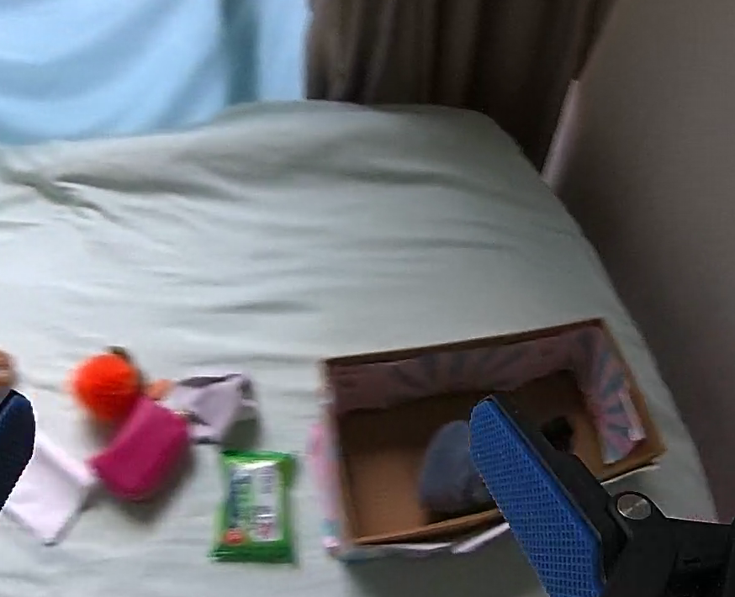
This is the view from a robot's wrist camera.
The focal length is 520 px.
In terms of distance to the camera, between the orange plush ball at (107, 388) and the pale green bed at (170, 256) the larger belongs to the pale green bed.
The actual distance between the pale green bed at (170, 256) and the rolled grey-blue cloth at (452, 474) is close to 17.9 inches.
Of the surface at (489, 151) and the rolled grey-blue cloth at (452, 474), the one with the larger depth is the surface at (489, 151).
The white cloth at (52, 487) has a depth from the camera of 17.1 inches.
